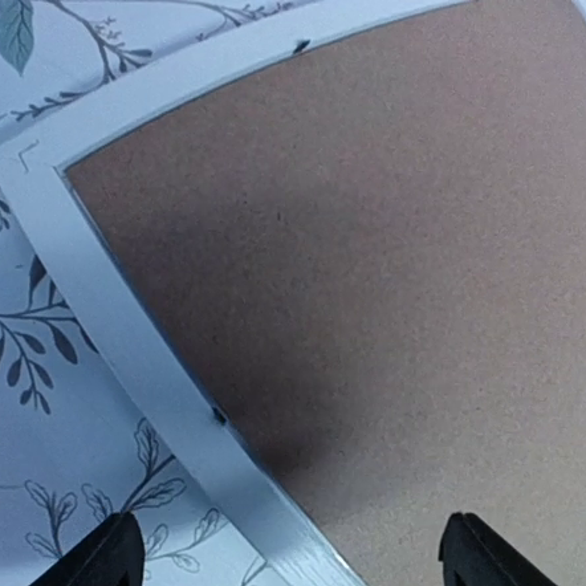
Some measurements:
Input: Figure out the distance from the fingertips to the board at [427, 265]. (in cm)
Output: about 9.6 centimeters
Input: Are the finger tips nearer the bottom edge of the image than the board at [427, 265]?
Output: yes
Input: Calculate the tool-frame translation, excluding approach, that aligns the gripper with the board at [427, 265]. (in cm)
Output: right by 4.4 centimeters, up by 3.9 centimeters
